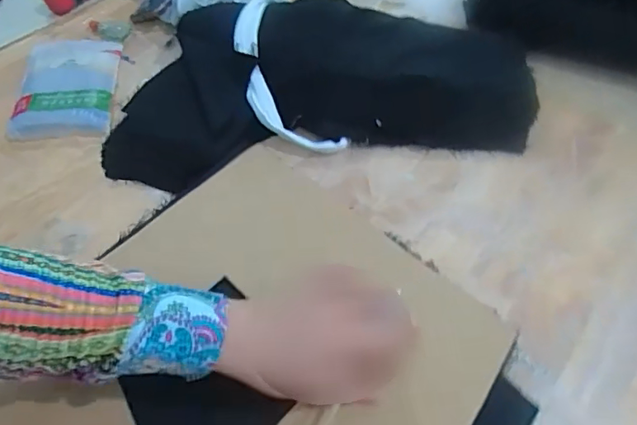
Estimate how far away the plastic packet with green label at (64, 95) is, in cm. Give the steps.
Edges: (7, 136), (121, 45)
Physical size: about 17.9 cm
Size in the image = sqrt((121 - 7)^2 + (136 - 45)^2) = 146 px
Focal length: about 520 px
Distance = focal length * physical size / size in the image = 520 * 17.9 / 146 = 63.8 cm
